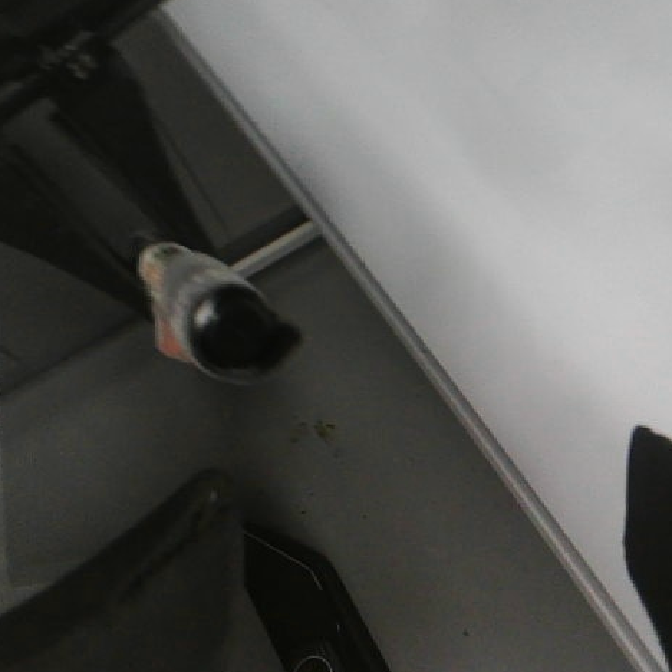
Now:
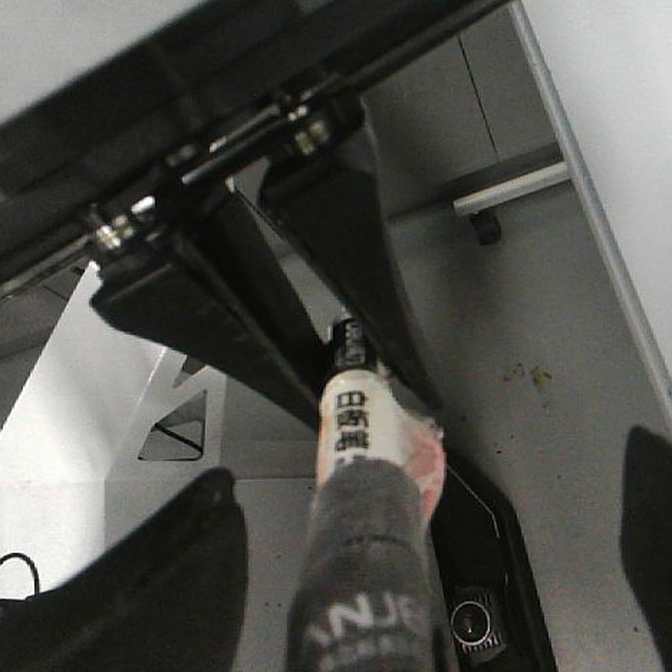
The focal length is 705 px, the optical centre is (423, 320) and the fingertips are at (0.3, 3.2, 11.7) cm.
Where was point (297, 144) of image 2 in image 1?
[73, 71]
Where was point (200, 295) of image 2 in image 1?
[24, 190]
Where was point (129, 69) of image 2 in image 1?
out of view
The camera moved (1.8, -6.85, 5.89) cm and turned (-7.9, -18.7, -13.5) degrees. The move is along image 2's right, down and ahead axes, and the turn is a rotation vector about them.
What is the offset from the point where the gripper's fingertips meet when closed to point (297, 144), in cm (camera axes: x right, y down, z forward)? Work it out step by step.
In image 1: (73, 71)
Lens distortion: small
Corrected for the turn = (73, 71) rotated by (7.9, 18.7, 13.5) degrees = (388, -65)
Shift in y = -65 - 144 = -209 px
Pixels from centre = -65 - 320 = -385 px
Depth = (focal length * move down - pixels from centre * move ahead) / shift = (705 * (-6.85) - (-385) * 5.89) / (-209) = (-4829.25 - (-2267.65)) / (-209) = -2561.6 / (-209) = 12.3 cm
Right of the camera = (x - centre x) * depth / focal length = (297 - 423) * 12.3 / 705 = -2.2 cm
Down from the camera = (y - centre y) * depth / focal length = (144 - 320) * 12.3 / 705 = -3.1 cm
Offset = (right, down, depth) - fingertips = (-2.2, -3.1, 12.3) - (0.3, 3.2, 11.7) = (-2.5, -6.3, 0.6) cm
If I closed now, would that point be between the fingertips? no
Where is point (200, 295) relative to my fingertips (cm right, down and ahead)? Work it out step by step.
In image 1: (24, 190)
Lens distortion: small
Corrected for the turn = (24, 190) rotated by (7.9, 18.7, 13.5) degrees = (325, 48)
Shift in y = 48 - 295 = -247 px
Pixels from centre = 48 - 320 = -272 px
Depth = (focal length * move down - pixels from centre * move ahead) / shift = (705 * (-6.85) - (-272) * 5.89) / (-247) = (-4829.25 - (-1602.08)) / (-247) = -3227.17 / (-247) = 13.1 cm
Right of the camera = (x - centre x) * depth / focal length = (200 - 423) * 13.1 / 705 = -4.1 cm
Down from the camera = (y - centre y) * depth / focal length = (295 - 320) * 13.1 / 705 = -0.5 cm
Offset = (right, down, depth) - fingertips = (-4.1, -0.5, 13.1) - (0.3, 3.2, 11.7) = (-4.4, -3.7, 1.4) cm
If I closed now, would that point be between the fingertips? no
